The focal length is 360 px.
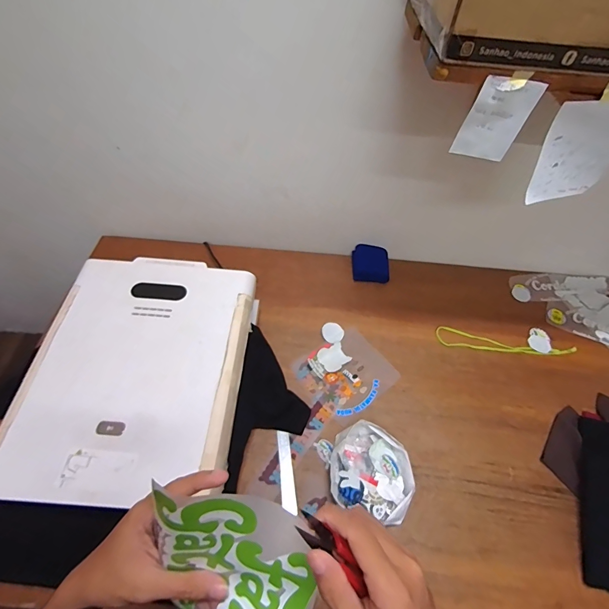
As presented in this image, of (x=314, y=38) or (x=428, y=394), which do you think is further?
(x=428, y=394)

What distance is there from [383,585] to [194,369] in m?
0.55

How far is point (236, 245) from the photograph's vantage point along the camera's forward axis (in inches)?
45.22

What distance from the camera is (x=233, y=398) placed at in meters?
0.70

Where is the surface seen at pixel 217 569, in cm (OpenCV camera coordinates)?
(-7.0, 21.5, 28.9)

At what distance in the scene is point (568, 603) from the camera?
26.22 inches

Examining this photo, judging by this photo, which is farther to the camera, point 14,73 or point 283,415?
point 14,73

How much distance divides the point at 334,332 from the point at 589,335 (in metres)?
0.73

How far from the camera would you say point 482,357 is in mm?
968

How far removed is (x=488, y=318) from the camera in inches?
40.84

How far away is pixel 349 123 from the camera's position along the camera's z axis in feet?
2.89

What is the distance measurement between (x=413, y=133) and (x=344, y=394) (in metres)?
0.67

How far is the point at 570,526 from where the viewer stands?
735mm

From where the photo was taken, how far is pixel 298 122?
2.871 ft

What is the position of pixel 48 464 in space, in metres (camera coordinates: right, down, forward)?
(-0.428, 0.268, 0.597)

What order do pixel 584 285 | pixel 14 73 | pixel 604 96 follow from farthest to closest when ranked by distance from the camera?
pixel 584 285
pixel 14 73
pixel 604 96

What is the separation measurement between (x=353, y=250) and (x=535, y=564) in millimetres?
854

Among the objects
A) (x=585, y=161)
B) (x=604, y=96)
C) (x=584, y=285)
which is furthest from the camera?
(x=584, y=285)

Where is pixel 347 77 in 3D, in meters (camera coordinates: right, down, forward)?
(0.098, -0.514, 0.809)

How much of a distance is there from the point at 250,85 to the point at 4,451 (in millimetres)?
860

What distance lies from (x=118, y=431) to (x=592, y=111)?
868 mm

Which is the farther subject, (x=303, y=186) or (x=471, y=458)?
(x=303, y=186)

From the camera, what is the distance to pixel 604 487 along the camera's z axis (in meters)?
0.77
